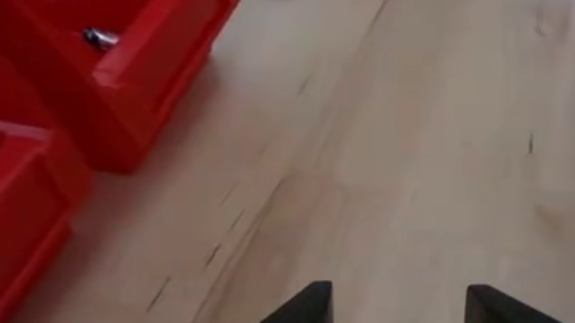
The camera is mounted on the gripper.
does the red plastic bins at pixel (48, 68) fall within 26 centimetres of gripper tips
Yes.

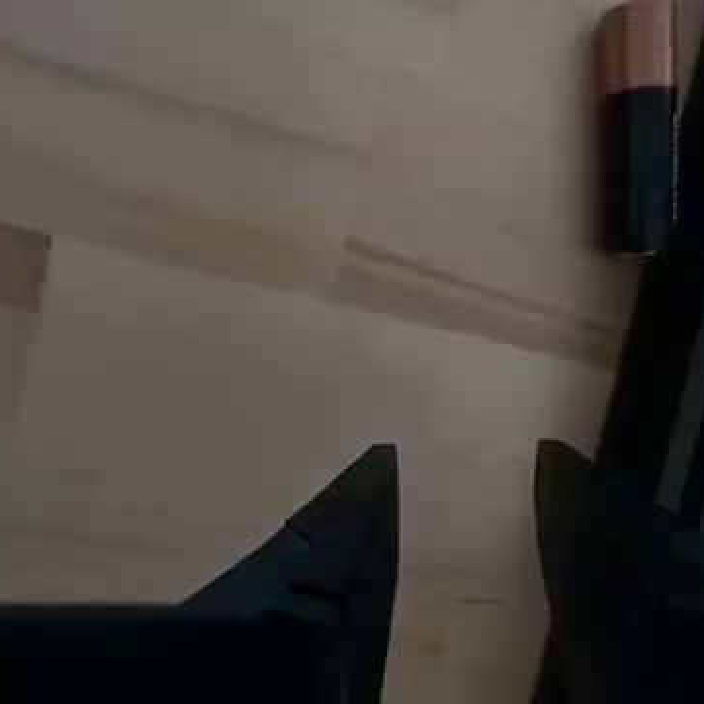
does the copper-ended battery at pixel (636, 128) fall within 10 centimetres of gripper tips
Yes.

